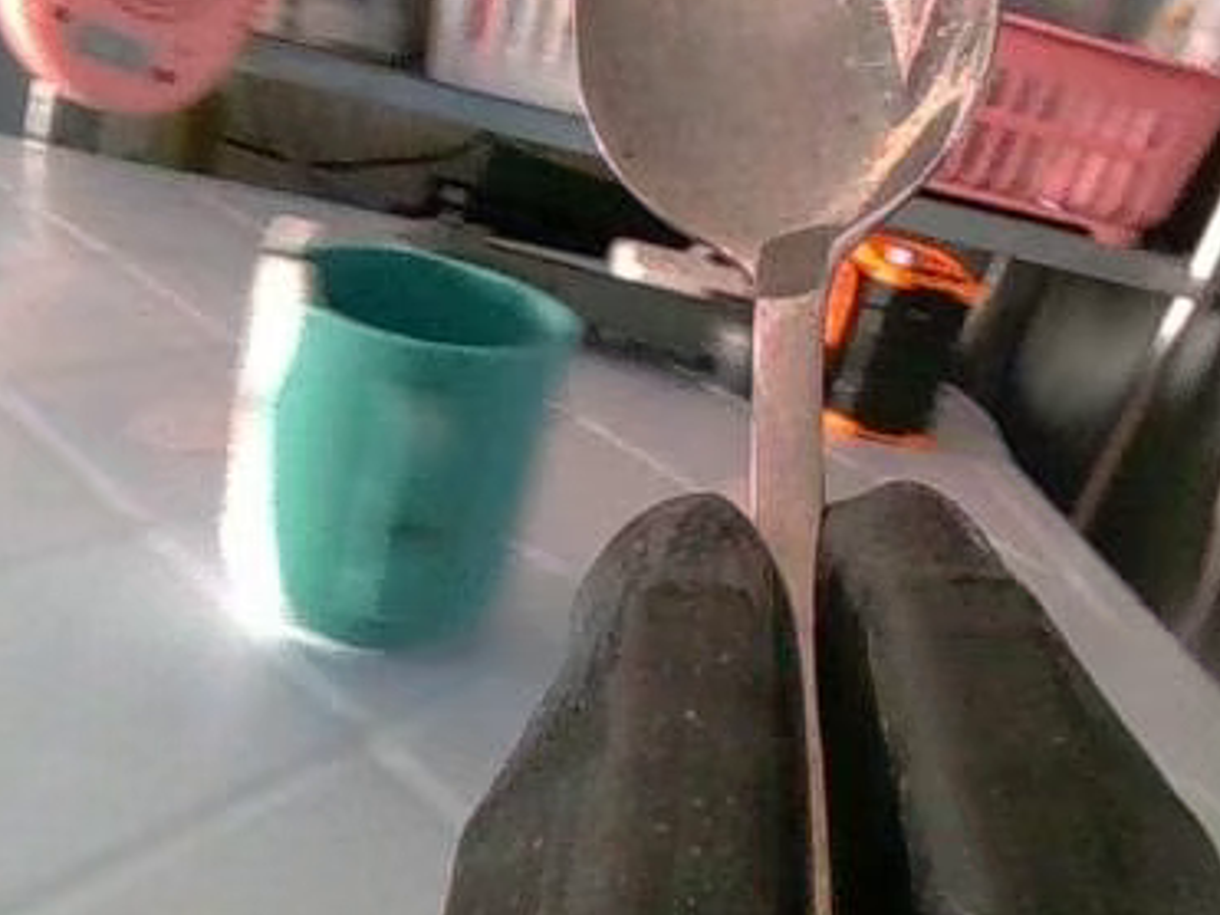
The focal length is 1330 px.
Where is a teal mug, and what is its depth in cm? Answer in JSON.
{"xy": [389, 485], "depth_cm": 32.3}
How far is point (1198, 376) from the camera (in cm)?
92.8
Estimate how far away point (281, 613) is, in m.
0.363
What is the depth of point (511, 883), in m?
0.061
